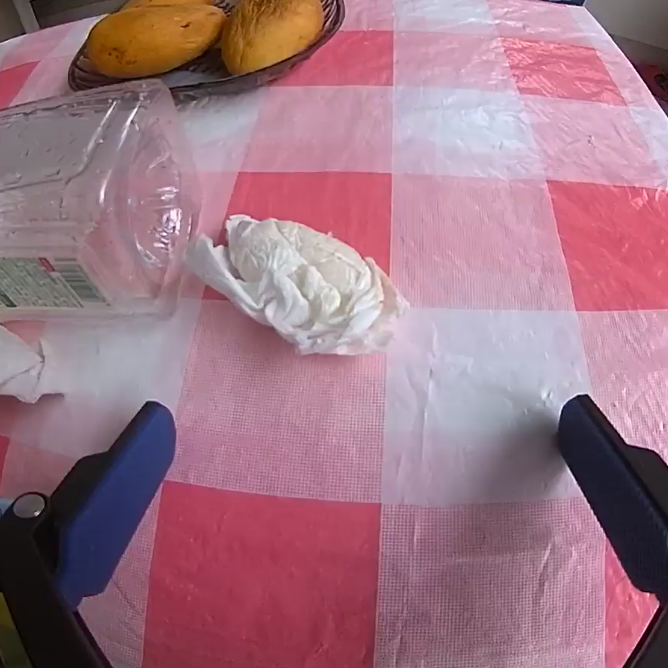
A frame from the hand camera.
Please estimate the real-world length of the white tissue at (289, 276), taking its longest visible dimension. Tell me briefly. Roughly 54 millimeters.
